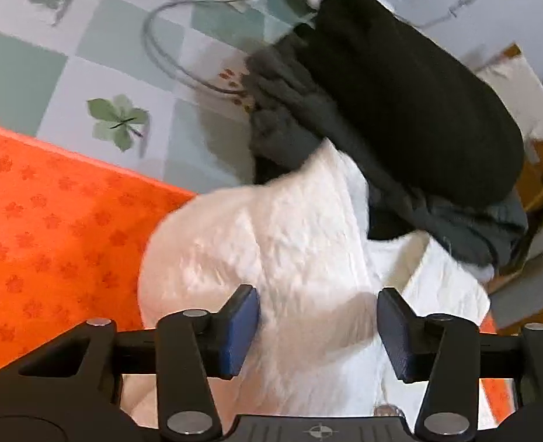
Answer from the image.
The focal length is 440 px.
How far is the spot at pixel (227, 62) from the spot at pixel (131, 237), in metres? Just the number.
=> 0.229
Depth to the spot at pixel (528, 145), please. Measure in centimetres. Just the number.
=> 91.0
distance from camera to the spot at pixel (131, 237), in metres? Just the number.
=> 0.281
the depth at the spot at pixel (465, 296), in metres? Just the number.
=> 0.373
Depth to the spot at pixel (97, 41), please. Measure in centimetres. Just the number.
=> 34.1
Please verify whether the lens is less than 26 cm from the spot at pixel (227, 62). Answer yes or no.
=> No
